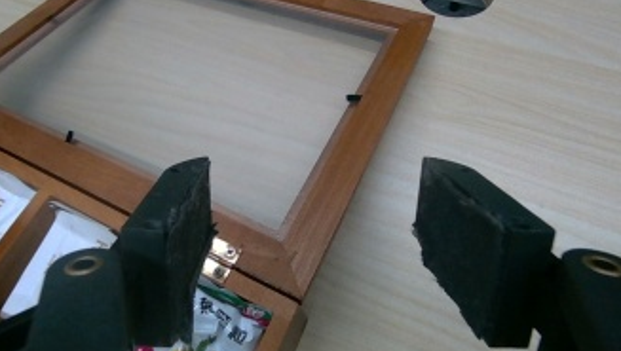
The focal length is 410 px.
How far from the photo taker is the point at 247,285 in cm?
15.9

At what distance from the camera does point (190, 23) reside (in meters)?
0.295

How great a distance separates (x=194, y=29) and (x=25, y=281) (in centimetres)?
19.9

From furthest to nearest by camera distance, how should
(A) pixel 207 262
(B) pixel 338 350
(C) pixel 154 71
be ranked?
(C) pixel 154 71 → (B) pixel 338 350 → (A) pixel 207 262

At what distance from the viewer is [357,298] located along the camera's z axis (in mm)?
207

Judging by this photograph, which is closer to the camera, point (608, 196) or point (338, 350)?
point (338, 350)

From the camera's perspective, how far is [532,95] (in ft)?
0.820

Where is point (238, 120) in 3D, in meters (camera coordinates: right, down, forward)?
(-0.046, -0.035, 0.255)

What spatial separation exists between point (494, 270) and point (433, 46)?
0.736ft

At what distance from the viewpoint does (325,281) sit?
0.211 m

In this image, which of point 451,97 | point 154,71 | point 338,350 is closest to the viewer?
point 338,350

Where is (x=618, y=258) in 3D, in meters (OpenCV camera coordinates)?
(0.050, 0.014, 0.072)

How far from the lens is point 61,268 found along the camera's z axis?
0.064m

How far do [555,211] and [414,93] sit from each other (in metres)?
0.098

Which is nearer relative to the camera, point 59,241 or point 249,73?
point 59,241

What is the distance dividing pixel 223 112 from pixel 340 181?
0.108 metres

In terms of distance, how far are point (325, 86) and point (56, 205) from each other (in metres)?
0.166

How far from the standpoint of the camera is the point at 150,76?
0.275m

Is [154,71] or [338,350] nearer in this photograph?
[338,350]

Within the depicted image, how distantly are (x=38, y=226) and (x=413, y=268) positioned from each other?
180 millimetres

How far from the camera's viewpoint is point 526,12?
0.276 meters

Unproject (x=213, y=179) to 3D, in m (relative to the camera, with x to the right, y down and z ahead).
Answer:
(-0.057, 0.002, 0.238)

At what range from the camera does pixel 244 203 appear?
0.230 meters
